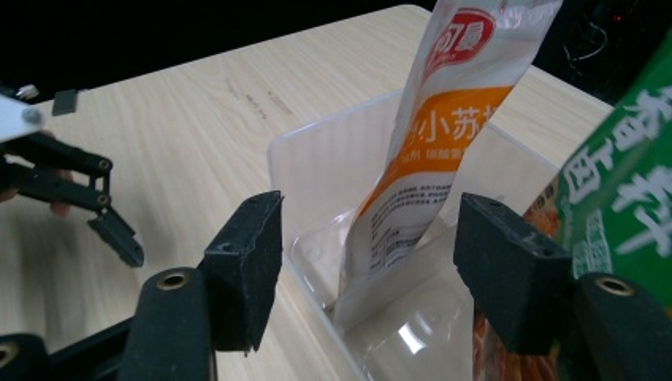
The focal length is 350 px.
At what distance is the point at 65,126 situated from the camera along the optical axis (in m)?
0.355

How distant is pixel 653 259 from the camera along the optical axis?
0.087m

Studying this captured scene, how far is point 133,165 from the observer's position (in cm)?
31.7

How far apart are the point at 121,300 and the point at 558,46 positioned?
132.2cm

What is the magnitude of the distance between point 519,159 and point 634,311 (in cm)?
15.9

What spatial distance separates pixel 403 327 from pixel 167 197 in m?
0.217

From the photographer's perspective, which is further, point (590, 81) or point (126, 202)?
point (590, 81)

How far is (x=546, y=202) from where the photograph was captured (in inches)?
6.14

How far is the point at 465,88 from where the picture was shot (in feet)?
0.458

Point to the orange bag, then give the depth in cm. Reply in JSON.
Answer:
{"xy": [442, 143], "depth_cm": 14.8}

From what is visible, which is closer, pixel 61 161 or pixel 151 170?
pixel 61 161

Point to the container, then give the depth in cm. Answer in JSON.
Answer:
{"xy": [317, 159], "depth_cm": 22.6}

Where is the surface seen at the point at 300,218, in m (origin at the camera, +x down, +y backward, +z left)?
(0.019, -0.253, 0.025)

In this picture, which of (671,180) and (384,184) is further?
(384,184)

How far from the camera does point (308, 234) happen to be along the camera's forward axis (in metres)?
0.268

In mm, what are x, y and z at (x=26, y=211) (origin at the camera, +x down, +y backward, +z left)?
(17, -283, 256)

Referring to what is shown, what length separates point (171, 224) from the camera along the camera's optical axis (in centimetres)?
27.5

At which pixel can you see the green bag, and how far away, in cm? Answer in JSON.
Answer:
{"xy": [626, 191], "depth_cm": 10.5}

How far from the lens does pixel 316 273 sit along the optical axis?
0.807 ft
